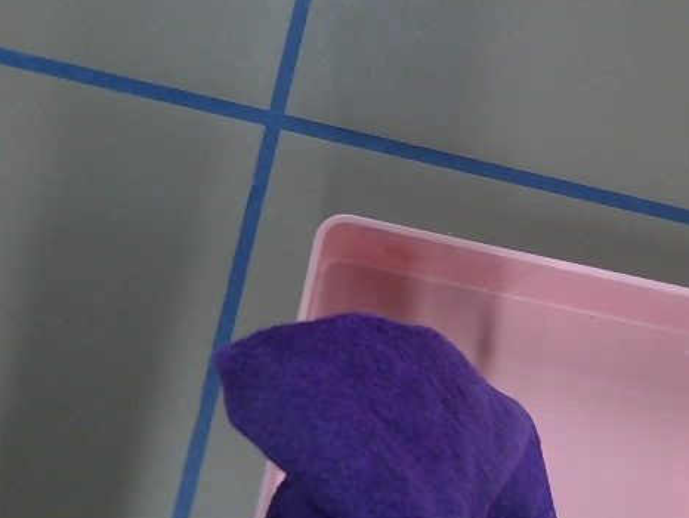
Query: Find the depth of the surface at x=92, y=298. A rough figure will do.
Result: 17 inches
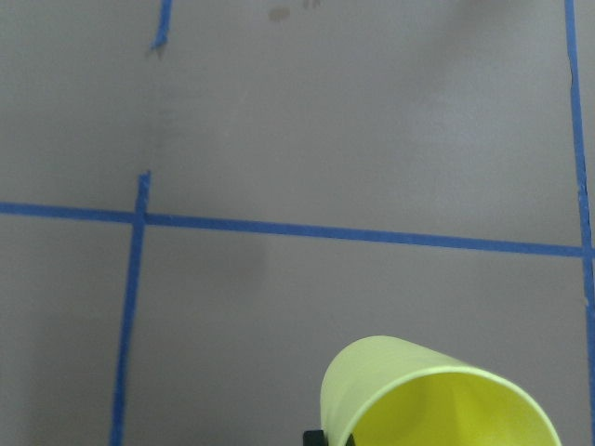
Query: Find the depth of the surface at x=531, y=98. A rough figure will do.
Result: 16 inches
